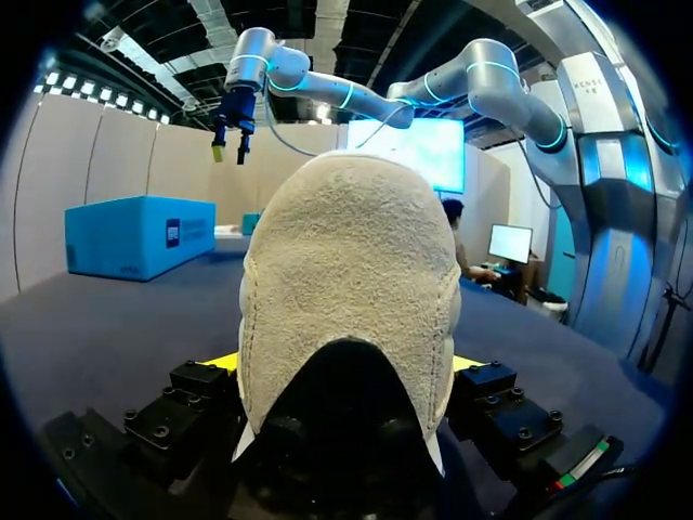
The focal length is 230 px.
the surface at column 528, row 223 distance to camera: 2.20 meters
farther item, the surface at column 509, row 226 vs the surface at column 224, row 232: the surface at column 509, row 226
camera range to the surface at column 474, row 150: 2.05 meters
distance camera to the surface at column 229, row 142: 2.12 meters
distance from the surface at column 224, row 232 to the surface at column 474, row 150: 2.69 meters
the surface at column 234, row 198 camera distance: 2.26 meters
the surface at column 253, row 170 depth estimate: 2.22 meters
